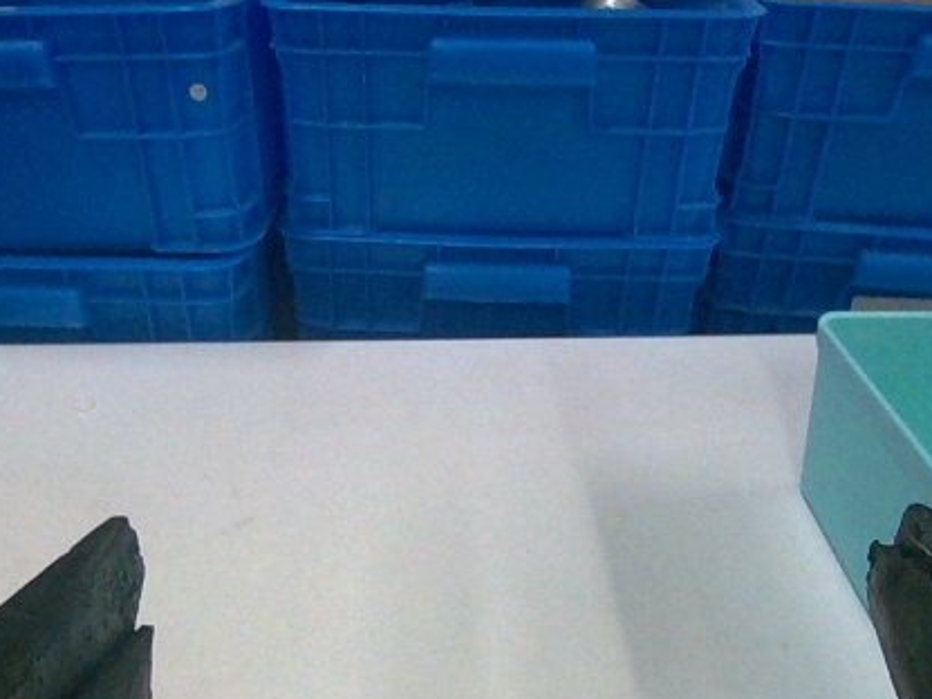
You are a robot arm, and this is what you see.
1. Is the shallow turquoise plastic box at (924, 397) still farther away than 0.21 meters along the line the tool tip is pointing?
Yes
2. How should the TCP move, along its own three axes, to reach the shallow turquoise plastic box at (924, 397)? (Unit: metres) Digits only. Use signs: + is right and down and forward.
0.241, 0.198, 0.302
